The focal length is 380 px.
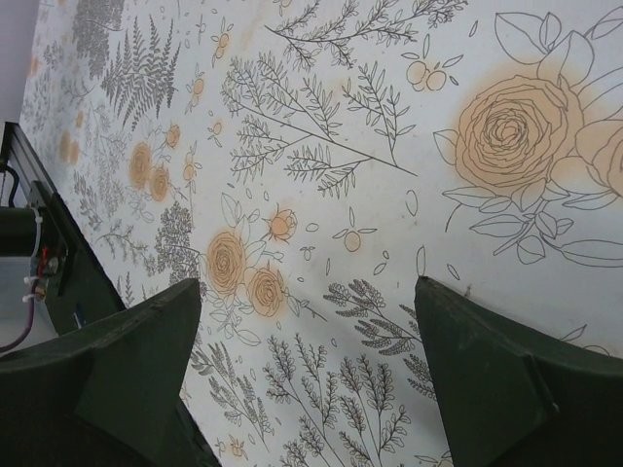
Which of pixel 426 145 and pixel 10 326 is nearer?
pixel 426 145

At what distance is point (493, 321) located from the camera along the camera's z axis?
0.097m

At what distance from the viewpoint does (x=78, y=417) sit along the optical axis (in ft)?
0.233

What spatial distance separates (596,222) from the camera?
0.382ft

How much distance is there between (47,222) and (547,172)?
534 mm

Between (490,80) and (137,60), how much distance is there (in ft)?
1.025

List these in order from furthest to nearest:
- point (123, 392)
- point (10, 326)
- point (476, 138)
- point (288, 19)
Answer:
point (10, 326) → point (288, 19) → point (476, 138) → point (123, 392)

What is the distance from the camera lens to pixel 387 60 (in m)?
0.168

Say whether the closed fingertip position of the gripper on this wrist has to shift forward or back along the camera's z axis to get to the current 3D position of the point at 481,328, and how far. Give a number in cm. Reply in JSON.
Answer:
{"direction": "back", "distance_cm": 5.6}

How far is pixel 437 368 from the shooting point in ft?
0.403

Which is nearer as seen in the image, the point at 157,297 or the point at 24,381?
the point at 24,381

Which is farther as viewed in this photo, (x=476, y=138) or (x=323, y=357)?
(x=323, y=357)

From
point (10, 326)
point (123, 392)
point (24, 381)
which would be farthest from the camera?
point (10, 326)

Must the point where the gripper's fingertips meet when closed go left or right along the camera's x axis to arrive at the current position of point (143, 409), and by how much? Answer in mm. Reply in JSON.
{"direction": "left", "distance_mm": 42}

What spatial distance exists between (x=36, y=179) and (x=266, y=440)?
0.541 meters

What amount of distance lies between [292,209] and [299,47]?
88mm

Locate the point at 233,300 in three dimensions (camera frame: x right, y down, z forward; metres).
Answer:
(-0.048, 0.038, 0.233)

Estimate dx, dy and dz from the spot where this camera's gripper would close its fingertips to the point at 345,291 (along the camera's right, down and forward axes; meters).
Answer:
(0.017, 0.006, 0.029)

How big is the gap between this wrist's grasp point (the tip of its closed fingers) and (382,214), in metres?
0.047

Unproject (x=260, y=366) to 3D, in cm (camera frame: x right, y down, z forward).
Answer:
(-2.9, 7.2, 21.4)

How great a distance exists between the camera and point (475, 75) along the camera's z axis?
0.467ft

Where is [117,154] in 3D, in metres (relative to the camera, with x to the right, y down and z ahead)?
(-0.183, -0.079, 0.358)

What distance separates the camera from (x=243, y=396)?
0.731ft

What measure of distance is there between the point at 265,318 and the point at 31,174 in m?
0.544

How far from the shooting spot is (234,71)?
0.242m

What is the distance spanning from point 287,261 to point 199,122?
13.0 centimetres

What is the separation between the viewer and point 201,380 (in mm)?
252
